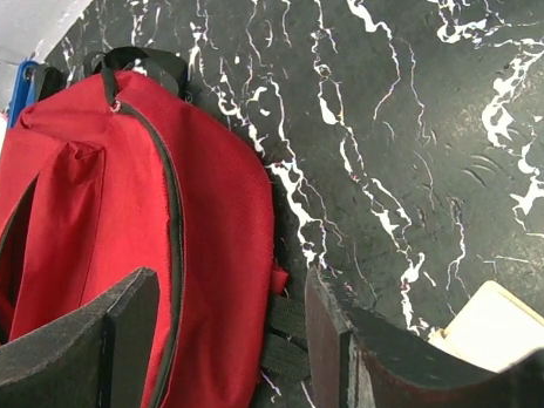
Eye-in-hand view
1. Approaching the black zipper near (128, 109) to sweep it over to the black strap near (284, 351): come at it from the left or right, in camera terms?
left
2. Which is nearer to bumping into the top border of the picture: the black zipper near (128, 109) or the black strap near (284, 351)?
the black zipper
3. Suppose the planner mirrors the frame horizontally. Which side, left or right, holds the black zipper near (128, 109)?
right
